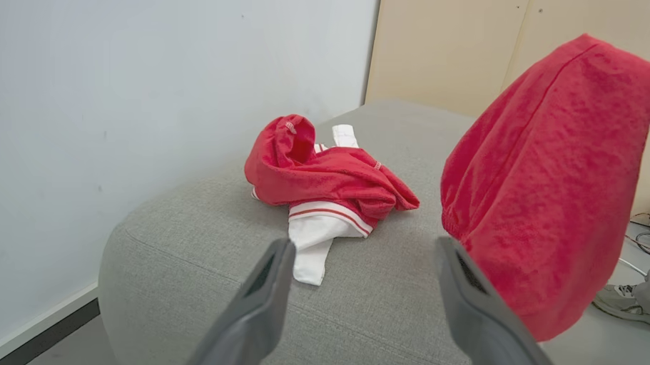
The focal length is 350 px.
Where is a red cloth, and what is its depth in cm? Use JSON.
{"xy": [544, 160], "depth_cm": 21.3}
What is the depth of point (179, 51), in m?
0.673
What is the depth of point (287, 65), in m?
1.011
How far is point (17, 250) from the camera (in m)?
0.514
